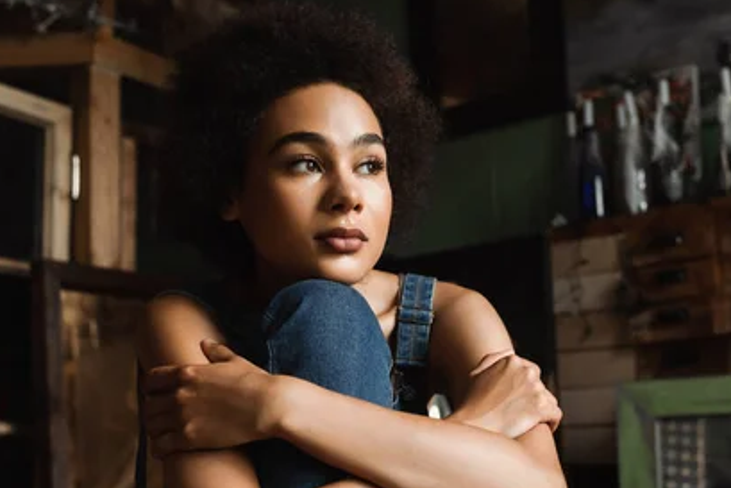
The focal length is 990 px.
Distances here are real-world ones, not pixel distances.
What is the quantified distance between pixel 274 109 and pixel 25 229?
1712 millimetres

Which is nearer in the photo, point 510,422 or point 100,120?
point 510,422

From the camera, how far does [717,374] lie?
2.27 meters

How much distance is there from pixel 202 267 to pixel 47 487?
4.68ft

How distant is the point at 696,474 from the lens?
2164 millimetres

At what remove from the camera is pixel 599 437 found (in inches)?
96.0

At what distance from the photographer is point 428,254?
10.1ft

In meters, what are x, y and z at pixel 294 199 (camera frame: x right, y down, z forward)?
(-0.07, -0.04, 0.99)

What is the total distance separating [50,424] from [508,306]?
4.05 feet

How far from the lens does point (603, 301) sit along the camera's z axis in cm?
247

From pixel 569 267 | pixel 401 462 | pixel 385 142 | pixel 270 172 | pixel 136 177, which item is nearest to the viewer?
pixel 401 462

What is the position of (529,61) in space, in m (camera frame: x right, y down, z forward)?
(0.50, -0.55, 3.02)

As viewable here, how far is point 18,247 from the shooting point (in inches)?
100

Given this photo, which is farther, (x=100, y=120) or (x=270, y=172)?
(x=100, y=120)

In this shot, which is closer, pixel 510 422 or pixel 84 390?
pixel 510 422

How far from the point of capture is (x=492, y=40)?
3130 mm

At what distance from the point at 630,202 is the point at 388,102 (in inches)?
60.9

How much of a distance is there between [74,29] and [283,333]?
7.06 ft

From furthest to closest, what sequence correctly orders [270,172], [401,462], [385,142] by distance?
[385,142], [270,172], [401,462]

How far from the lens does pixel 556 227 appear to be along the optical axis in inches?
102

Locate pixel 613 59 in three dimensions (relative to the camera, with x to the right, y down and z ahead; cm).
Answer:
(71, -53, 282)

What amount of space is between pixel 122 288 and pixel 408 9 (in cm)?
142

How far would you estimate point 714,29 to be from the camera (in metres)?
2.64
